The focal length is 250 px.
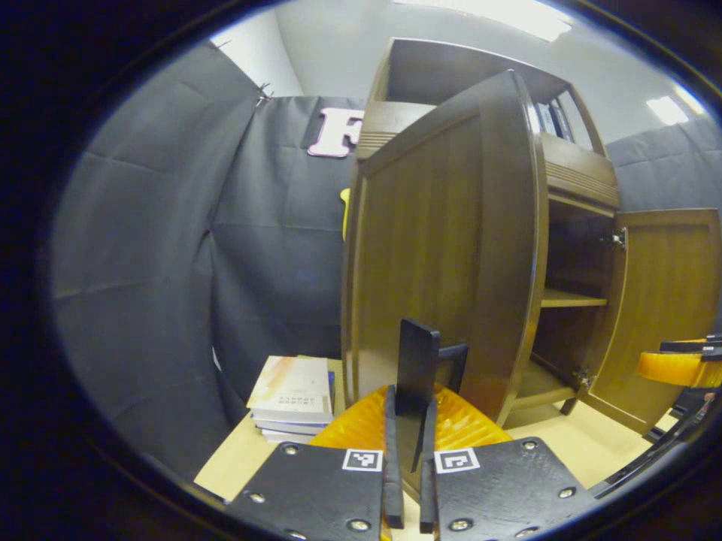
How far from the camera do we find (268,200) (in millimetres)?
875

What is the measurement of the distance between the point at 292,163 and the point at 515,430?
1.286 m

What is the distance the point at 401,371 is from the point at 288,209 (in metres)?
0.895

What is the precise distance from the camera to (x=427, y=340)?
0.330 feet

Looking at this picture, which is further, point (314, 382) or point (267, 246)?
point (267, 246)

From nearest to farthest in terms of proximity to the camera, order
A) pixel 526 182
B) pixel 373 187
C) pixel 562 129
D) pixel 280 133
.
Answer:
1. pixel 526 182
2. pixel 373 187
3. pixel 562 129
4. pixel 280 133

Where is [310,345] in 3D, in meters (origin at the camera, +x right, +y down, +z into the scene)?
(-0.207, 0.331, 0.898)

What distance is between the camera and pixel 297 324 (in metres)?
0.891

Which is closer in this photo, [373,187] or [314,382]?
[373,187]

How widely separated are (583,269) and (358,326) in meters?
0.595

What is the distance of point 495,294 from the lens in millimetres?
116

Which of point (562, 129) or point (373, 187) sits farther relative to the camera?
point (562, 129)

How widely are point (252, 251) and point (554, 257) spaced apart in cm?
106.2

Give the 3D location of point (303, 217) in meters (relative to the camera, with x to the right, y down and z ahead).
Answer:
(-0.228, -0.230, 0.894)

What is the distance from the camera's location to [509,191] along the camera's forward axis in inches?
4.14

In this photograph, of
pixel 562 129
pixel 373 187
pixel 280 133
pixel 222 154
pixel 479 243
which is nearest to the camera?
pixel 479 243

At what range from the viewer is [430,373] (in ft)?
0.322

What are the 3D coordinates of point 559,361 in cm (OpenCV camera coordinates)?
(56.3, 31.1, 47.3)

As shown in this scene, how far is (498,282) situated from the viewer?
0.377 ft

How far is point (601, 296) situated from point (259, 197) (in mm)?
1178

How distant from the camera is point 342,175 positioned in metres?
0.907

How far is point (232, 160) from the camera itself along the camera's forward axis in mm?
828

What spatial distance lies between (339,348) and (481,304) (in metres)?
0.859
